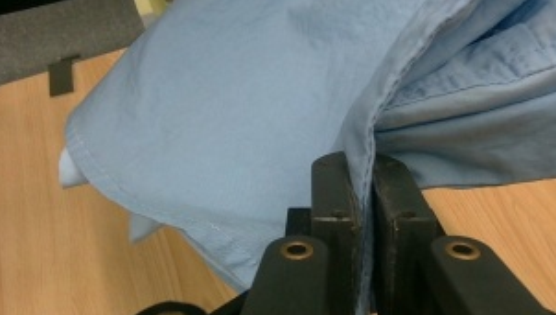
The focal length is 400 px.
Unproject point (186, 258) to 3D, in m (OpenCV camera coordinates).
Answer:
(-0.063, 0.071, 0.287)

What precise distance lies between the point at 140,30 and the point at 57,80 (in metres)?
1.13

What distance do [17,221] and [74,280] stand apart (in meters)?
0.07

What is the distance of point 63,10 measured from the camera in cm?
152.2

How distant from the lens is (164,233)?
0.30m

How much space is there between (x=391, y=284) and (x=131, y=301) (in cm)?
24.1

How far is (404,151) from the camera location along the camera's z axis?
0.10 metres

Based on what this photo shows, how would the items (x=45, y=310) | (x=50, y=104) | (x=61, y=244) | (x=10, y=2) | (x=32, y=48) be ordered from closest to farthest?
(x=45, y=310), (x=61, y=244), (x=50, y=104), (x=10, y=2), (x=32, y=48)

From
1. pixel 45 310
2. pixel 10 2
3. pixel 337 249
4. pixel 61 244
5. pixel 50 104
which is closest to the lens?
pixel 337 249

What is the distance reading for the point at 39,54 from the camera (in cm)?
138.9

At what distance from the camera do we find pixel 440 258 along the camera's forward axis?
64mm

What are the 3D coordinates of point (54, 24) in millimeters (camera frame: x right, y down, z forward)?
(-774, -463, 1479)

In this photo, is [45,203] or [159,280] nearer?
[159,280]

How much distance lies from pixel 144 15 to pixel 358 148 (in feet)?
0.89

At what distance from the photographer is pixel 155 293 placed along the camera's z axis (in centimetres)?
27.4

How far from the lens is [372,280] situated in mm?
83

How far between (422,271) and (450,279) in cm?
1.2

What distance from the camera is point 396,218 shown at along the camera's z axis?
0.240 feet

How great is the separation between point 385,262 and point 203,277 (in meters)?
0.22

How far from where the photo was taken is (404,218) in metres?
0.07

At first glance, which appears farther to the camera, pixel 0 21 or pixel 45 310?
pixel 0 21

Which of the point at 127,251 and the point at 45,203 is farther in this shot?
the point at 45,203

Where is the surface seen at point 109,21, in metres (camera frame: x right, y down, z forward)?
(-0.587, -0.480, 1.474)
